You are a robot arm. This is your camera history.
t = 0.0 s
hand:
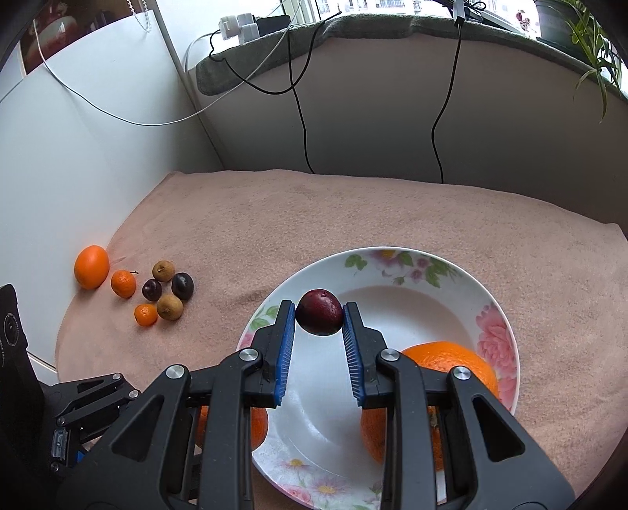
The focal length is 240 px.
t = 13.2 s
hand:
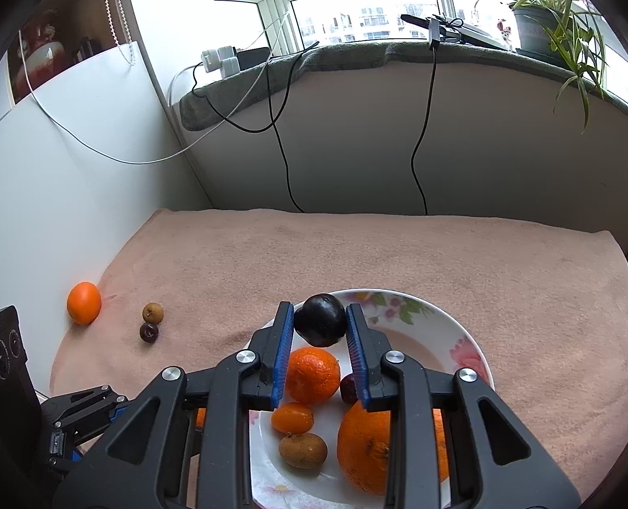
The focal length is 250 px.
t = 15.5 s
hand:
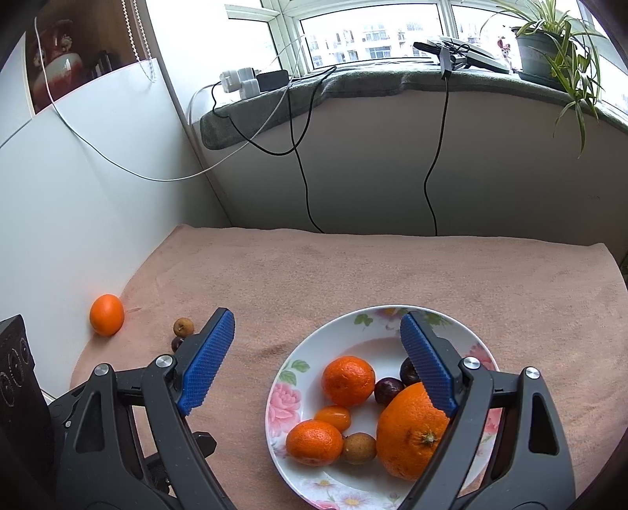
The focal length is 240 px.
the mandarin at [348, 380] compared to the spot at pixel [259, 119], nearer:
The mandarin at [348, 380]
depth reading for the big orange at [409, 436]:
9.7 centimetres
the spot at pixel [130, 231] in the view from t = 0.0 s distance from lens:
34.0 centimetres
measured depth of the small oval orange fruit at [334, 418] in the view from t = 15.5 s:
14.3 centimetres
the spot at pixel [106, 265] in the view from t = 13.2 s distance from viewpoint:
34.4 centimetres
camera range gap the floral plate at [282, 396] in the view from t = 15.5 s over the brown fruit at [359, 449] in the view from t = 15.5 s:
4.5 centimetres
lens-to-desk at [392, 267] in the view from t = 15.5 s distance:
26.5 centimetres
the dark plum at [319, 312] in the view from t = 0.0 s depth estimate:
11.2 centimetres
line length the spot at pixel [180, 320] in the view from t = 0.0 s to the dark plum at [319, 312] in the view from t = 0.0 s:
17.0 centimetres
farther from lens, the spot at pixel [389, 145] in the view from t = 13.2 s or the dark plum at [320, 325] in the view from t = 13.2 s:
The spot at pixel [389, 145] in the view from t = 13.2 s
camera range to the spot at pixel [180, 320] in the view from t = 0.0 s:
20.6 centimetres
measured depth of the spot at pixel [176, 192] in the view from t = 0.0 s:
36.8 centimetres
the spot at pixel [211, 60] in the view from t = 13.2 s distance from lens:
32.2 centimetres
